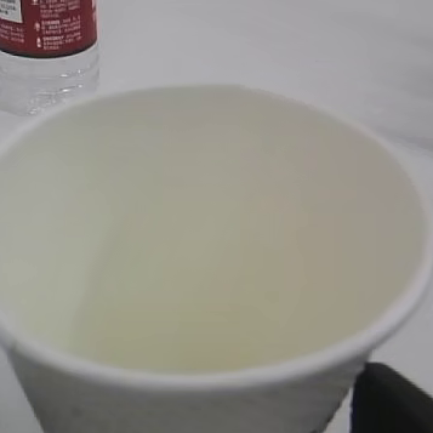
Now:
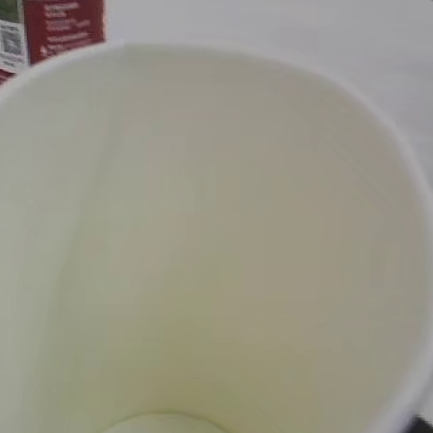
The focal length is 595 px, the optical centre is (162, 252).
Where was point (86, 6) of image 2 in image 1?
out of view
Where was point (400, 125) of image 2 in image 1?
[374, 84]
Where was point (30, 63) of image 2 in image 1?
[23, 11]
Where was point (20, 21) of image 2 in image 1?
out of view
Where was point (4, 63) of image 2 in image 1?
out of view
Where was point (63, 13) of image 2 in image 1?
out of view
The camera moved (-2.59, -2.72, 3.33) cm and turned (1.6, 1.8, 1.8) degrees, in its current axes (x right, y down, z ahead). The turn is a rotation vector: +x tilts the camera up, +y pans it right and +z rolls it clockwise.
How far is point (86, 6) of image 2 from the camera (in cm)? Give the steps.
Same point in image 1: out of view, so can't triangulate
Depth ≈ 29.7 cm
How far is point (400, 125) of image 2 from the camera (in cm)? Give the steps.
Same point in image 1: (374, 84)
Lens distortion: small
With the camera's turn undone = (374, 84) rotated by (-1.6, -1.8, -1.8) degrees = (347, 97)
Parallax in x = 347 - 400 = -53 px
Pixels from centre = 347 - 162 = 185 px
Depth = (focal length · move right - pixels from centre · move ahead) / parallax = (595 · (-2.59) - 185 · 3.33) / (-53) = (-1541.05 - 616.05) / (-53) = -2157.1 / (-53) = 40.7 cm
